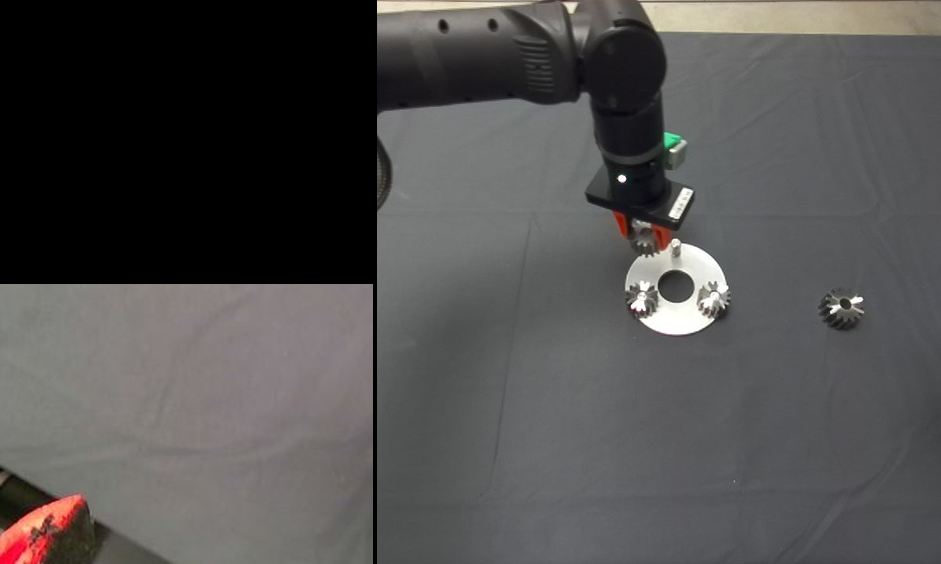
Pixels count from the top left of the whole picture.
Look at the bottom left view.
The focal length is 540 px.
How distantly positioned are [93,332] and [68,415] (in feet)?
0.196

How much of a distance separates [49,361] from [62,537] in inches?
11.60

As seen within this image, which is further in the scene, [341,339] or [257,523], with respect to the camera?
[257,523]

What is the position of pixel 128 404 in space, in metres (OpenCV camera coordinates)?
(-0.037, -0.014, 0.375)

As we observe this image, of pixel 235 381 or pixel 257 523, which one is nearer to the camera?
pixel 235 381

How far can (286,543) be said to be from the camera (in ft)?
1.255

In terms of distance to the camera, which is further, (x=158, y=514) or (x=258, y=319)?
(x=158, y=514)

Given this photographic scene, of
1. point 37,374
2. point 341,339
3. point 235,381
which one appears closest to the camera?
point 341,339

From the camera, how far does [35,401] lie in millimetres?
387

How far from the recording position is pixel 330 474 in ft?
1.186

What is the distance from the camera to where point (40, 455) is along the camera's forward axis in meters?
0.398

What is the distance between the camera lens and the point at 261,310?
1.113 feet

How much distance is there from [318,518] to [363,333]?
0.132 metres

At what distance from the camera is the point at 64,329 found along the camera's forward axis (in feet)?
1.210

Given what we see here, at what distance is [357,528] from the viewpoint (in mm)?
369

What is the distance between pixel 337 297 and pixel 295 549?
178 millimetres

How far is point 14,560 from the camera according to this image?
0.089 meters

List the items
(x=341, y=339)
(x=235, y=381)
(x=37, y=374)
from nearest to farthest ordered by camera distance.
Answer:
1. (x=341, y=339)
2. (x=235, y=381)
3. (x=37, y=374)

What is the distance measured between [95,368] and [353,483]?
0.620ft

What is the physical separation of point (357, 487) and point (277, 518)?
5.9 cm

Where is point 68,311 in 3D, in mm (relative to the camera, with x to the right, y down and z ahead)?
(-75, -73, 365)

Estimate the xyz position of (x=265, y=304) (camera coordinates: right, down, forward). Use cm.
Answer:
(5.0, -7.6, 33.8)

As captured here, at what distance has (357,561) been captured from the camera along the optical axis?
376 mm
